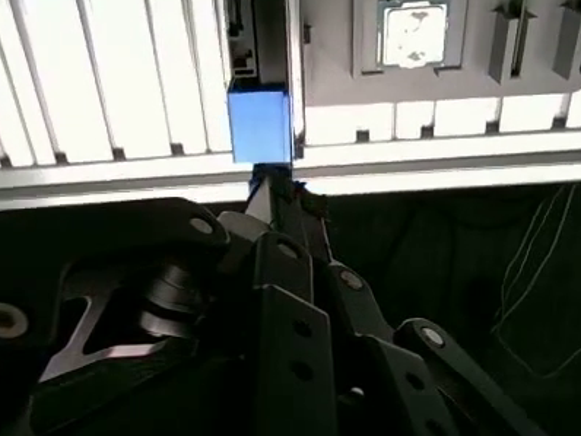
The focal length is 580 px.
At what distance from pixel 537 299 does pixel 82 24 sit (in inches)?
54.54

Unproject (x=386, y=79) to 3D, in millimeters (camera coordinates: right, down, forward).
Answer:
(55, -80, 344)

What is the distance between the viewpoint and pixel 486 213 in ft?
4.421

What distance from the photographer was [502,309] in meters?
1.476

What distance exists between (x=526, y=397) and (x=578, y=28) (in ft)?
4.951

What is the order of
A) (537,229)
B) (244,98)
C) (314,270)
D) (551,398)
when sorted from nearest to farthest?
(314,270) < (244,98) < (537,229) < (551,398)

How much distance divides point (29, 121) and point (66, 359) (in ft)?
1.036

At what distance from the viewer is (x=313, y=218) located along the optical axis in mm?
154

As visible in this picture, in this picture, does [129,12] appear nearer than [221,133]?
Yes

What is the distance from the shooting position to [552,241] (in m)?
1.390

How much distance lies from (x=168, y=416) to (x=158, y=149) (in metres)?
0.317

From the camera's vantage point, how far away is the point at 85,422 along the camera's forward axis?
0.220 feet

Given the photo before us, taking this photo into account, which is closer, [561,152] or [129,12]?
[129,12]

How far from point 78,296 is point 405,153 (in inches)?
12.28

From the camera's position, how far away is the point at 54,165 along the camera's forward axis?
381mm

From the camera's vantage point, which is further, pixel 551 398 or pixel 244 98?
pixel 551 398

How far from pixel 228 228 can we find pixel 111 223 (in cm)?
3.9

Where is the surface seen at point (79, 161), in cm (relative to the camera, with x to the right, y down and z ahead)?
(-14.2, -3.8, 38.1)

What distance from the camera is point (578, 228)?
1.376 m

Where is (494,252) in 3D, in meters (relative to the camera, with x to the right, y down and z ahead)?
(0.477, 0.085, 1.397)

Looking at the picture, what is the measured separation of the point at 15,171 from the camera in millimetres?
380

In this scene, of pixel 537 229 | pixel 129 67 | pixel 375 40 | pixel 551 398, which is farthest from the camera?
pixel 551 398

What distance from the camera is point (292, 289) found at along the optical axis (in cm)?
11.0
